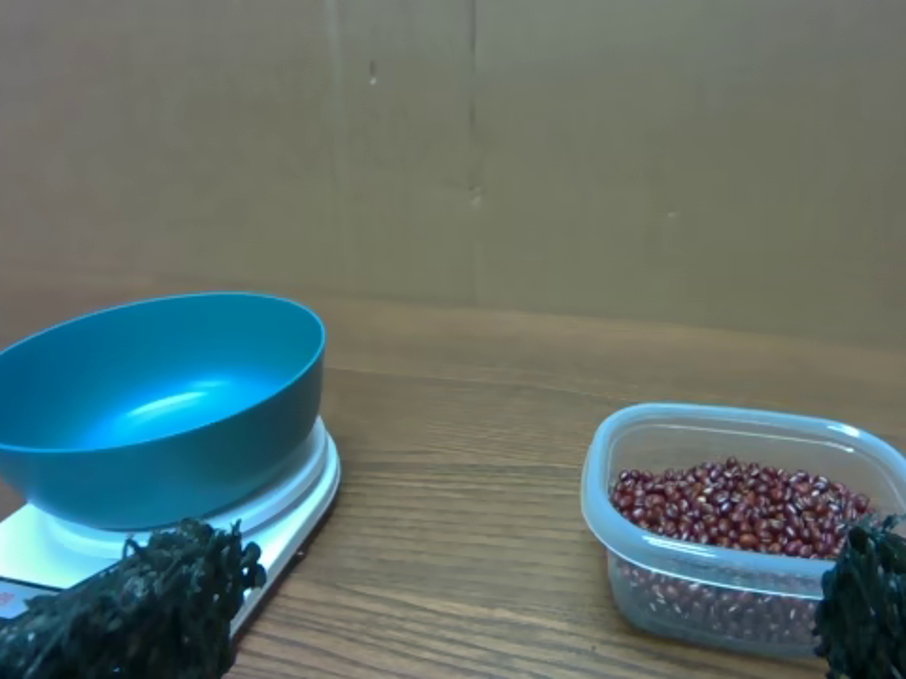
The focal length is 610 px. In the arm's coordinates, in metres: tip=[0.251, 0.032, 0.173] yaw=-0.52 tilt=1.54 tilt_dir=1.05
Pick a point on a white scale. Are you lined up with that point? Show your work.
White scale: pixel (295, 500)
Going straight down, the gripper lands: below the image
Error right in the image ≈ -0.129 m
Error up in the image ≈ 0.184 m
Image right, in the arm's axes = (cos(yaw), sin(yaw)) = (cos(-0.52), sin(-0.52)) = (0.868, -0.497)
Image up, in the arm's axes = (-sin(yaw), cos(yaw)) = (0.497, 0.868)
Move = error right × image right + error up × image up = -0.129 × (0.868, -0.497) + 0.184 × (0.497, 0.868) = (-0.021, 0.224) m
Target = tip + move = (0.251, 0.032) + (-0.021, 0.224) = (0.230, 0.256) m
Length of the move = √((-0.021)² + 0.224²) = 0.225 m
Lined up (within 0.02 m)? 0.225 ≥ 0.02, so no
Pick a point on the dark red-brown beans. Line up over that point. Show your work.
Dark red-brown beans: pixel (740, 508)
Going straight down, the gripper lands: below the image
Error right in the image ≈ 0.100 m
Error up in the image ≈ 0.161 m
Image right, in the arm's axes = (cos(yaw), sin(yaw)) = (cos(-0.52), sin(-0.52)) = (0.868, -0.497)
Image up, in the arm's axes = (-sin(yaw), cos(yaw)) = (0.497, 0.868)
Move = error right × image right + error up × image up = 0.100 × (0.868, -0.497) + 0.161 × (0.497, 0.868) = (0.167, 0.090) m
Target = tip + move = (0.251, 0.032) + (0.167, 0.090) = (0.418, 0.122) m
Length of the move = √(0.167² + 0.090²) = 0.190 m
Lined up before the move (within 0.02 m)? 0.190 ≥ 0.02, so no
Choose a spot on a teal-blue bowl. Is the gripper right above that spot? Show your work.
Teal-blue bowl: pixel (142, 404)
Going straight down, the gripper lands: below the image
Error right in the image ≈ -0.243 m
Error up in the image ≈ 0.245 m
Image right, in the arm's axes = (cos(yaw), sin(yaw)) = (cos(-0.52), sin(-0.52)) = (0.868, -0.497)
Image up, in the arm's axes = (-sin(yaw), cos(yaw)) = (0.497, 0.868)
Move = error right × image right + error up × image up = -0.243 × (0.868, -0.497) + 0.245 × (0.497, 0.868) = (-0.089, 0.333) m
Target = tip + move = (0.251, 0.032) + (-0.089, 0.333) = (0.162, 0.365) m
Length of the move = √((-0.089)² + 0.333²) = 0.345 m
Lined up (within 0.02 m)? 0.345 ≥ 0.02, so no
